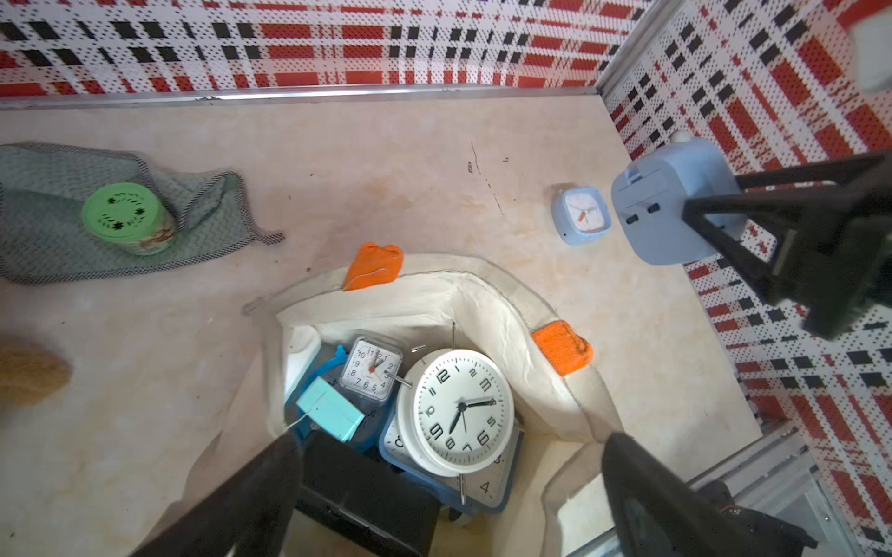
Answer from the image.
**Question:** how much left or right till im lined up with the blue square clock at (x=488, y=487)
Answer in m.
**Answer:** 0.039m right or so.

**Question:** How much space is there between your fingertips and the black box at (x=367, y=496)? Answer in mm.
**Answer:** roughly 239mm

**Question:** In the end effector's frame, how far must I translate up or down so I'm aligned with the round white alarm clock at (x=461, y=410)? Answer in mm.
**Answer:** It's 158mm down.

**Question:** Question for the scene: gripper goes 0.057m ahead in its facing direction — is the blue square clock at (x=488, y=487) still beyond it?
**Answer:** Yep.

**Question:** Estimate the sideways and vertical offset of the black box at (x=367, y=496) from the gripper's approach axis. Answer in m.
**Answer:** The gripper should go 0.074m left and 0.203m down.

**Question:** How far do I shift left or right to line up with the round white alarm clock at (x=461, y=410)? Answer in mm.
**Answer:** 10mm right.

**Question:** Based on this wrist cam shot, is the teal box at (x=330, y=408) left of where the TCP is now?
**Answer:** Yep.

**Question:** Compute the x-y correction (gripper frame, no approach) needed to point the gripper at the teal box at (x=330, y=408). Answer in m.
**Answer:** It's 0.119m left and 0.161m down in the gripper's frame.

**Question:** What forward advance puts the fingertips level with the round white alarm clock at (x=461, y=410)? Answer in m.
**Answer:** 0.153m forward.

